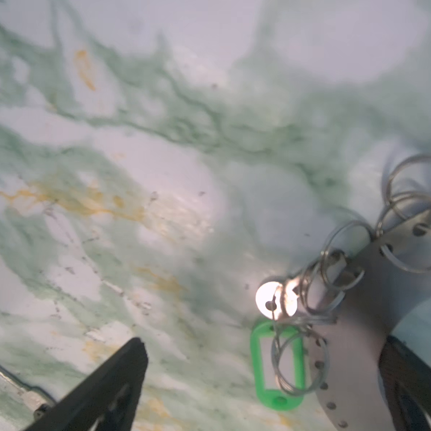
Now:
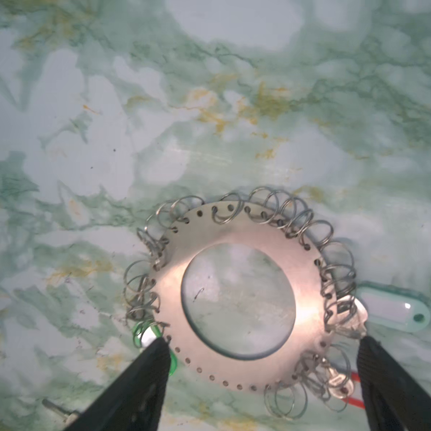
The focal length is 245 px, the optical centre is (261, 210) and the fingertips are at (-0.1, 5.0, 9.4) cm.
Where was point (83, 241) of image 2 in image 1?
[93, 150]
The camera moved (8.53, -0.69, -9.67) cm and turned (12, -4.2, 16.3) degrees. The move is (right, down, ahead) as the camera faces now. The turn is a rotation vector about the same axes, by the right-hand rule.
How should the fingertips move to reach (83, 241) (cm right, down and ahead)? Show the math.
In image 1: (93, 150)
Lens distortion: small
Without the rotation = (93, 150) rotated by (-12, 4.2, -16.3) degrees = (117, 247)
Shift in x = 117 - 83 = 34 px
Pixels from centre = 117 - 261 = -144 px
Depth = (focal length × move right - pixels from centre × move ahead) / shift = (245 × 8.53 - (-144) × (-9.67)) / 34 = (2089.85 - 1392.48) / 34 = 697.37 / 34 = 20.5 cm
Right of the camera ≈ -15.1 cm
Down from the camera ≈ 2.5 cm
From the fingertips = (right, down, depth) - fingertips = (-15.1, 2.5, 20.5) - (-0.1, 5.0, 9.4) = (-15.0, -2.5, 11.1) cm
Is that point where the fingertips would close? no
